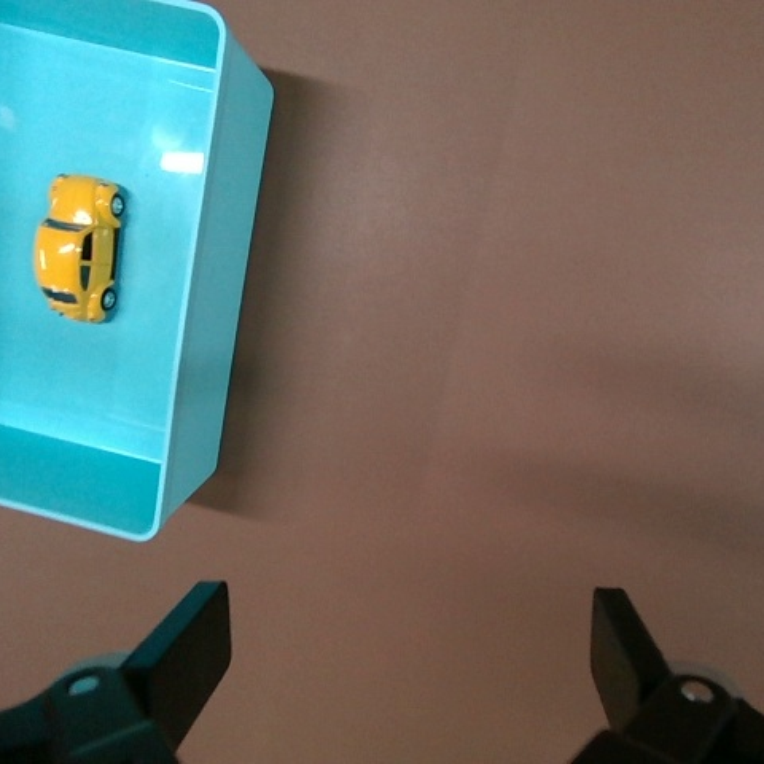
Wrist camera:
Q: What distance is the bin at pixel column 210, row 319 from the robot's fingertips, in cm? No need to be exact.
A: 31
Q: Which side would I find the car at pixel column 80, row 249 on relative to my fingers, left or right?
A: left
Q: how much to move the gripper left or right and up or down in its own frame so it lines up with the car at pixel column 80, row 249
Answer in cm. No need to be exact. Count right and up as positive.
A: (-25, 14)
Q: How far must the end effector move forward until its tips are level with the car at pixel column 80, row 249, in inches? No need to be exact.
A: 11
